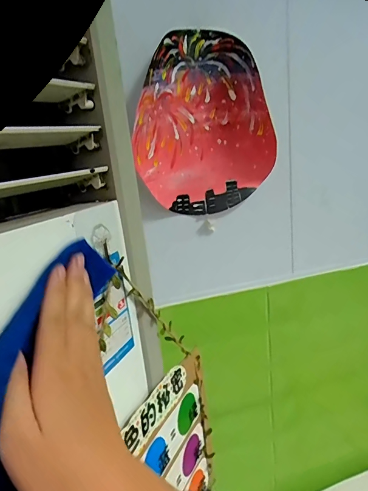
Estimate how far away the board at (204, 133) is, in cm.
62.2
